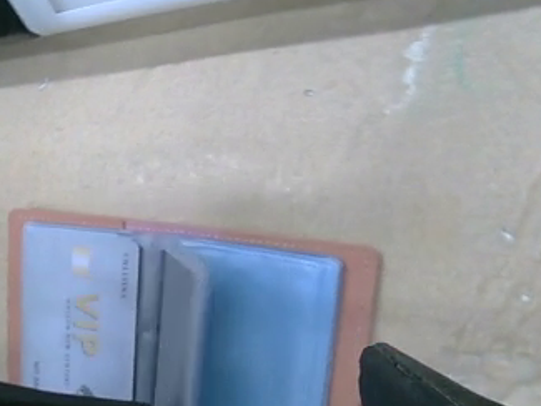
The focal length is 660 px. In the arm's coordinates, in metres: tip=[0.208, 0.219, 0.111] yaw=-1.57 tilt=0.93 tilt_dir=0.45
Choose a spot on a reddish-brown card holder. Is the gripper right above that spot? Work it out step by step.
Reddish-brown card holder: pixel (343, 356)
Spot straight below the gripper: (307, 315)
Gap right in the picture ≈ 0.011 m
Gap up in the picture ≈ -0.015 m
Picture right, in the arm's axes = (cos(yaw), sin(yaw)) = (cos(-1.57), sin(-1.57)) = (0.001, -1.000)
Picture up, in the arm's axes = (-sin(yaw), cos(yaw)) = (1.000, 0.001)
Move = gap right × picture right + gap up × picture up = 0.011 × (0.001, -1.000) + (-0.015) × (1.000, 0.001) = (-0.015, -0.011) m
Goal = tip + move = (0.208, 0.219) + (-0.015, -0.011) = (0.193, 0.208) m
Length of the move = √((-0.015)² + (-0.011)²) = 0.019 m
Lined up (within 0.02 m)? 0.019 < 0.02, so yes
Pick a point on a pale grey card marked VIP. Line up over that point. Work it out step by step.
Pale grey card marked VIP: pixel (74, 318)
Spot straight below the gripper: (307, 315)
Gap right in the picture ≈ -0.101 m
Gap up in the picture ≈ -0.007 m
Picture right, in the arm's axes = (cos(yaw), sin(yaw)) = (cos(-1.57), sin(-1.57)) = (0.001, -1.000)
Picture up, in the arm's axes = (-sin(yaw), cos(yaw)) = (1.000, 0.001)
Move = gap right × picture right + gap up × picture up = -0.101 × (0.001, -1.000) + (-0.007) × (1.000, 0.001) = (-0.007, 0.101) m
Goal = tip + move = (0.208, 0.219) + (-0.007, 0.101) = (0.201, 0.320) m
Length of the move = √((-0.007)² + 0.101²) = 0.101 m
Lined up already (within 0.02 m)? 0.101 ≥ 0.02, so no
